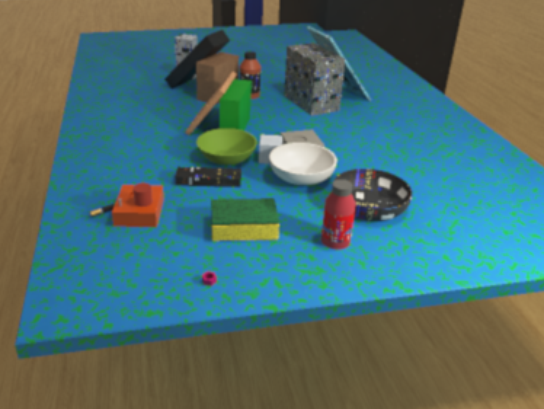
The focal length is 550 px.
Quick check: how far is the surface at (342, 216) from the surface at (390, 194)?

approximately 21.1 centimeters

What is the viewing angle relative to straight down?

approximately 57 deg

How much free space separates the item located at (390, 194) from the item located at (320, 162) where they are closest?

approximately 1.6 centimeters

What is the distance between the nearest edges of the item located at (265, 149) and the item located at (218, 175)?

approximately 6.8 centimeters

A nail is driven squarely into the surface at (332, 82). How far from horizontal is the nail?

approximately 0 deg

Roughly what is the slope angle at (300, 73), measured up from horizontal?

approximately 90 deg

